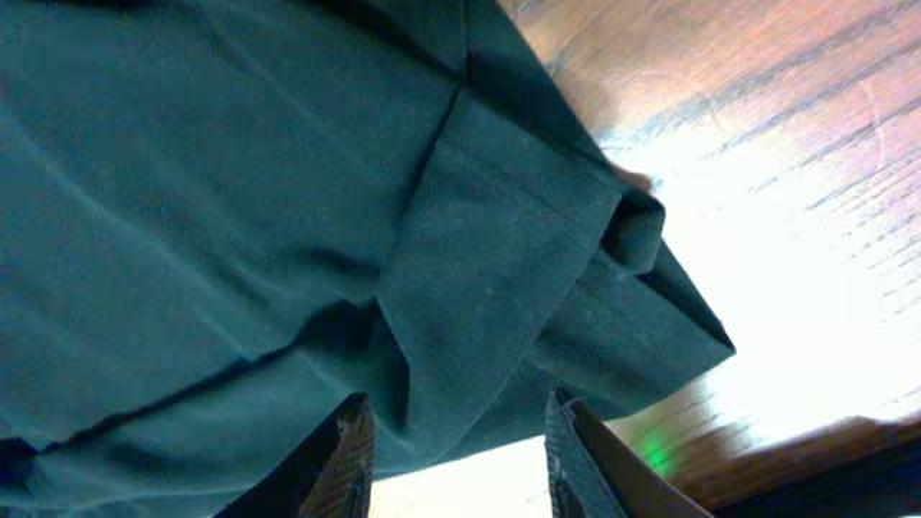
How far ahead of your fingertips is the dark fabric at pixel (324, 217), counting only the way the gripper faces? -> 0.111 m
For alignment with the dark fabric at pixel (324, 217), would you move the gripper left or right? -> left
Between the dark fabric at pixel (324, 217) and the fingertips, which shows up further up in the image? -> the dark fabric at pixel (324, 217)
